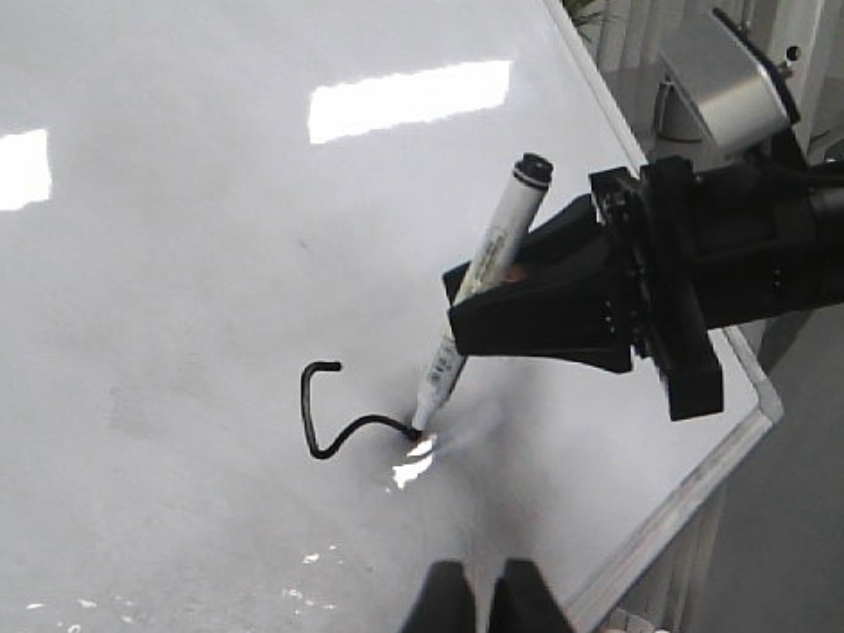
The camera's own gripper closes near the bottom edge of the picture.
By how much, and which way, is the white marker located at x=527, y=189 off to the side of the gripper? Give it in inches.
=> 0.7 inches right
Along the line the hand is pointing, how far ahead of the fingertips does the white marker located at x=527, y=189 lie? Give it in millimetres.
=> 232 millimetres
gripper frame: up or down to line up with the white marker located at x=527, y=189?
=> up
